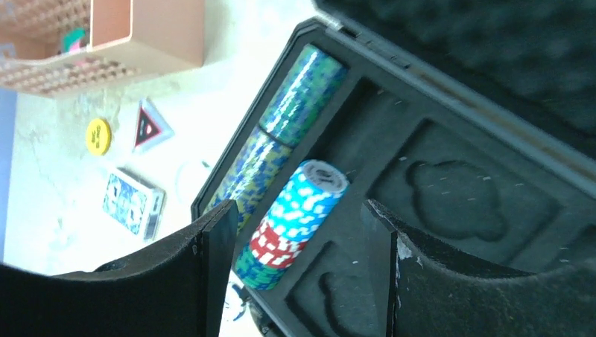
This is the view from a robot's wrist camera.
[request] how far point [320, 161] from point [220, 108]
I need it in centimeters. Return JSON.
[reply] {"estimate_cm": 15.9}
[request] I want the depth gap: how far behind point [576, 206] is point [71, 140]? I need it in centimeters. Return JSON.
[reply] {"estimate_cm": 32.8}
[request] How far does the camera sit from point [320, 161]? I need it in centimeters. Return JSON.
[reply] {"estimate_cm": 24.9}
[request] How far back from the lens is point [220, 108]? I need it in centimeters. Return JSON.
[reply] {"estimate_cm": 35.4}
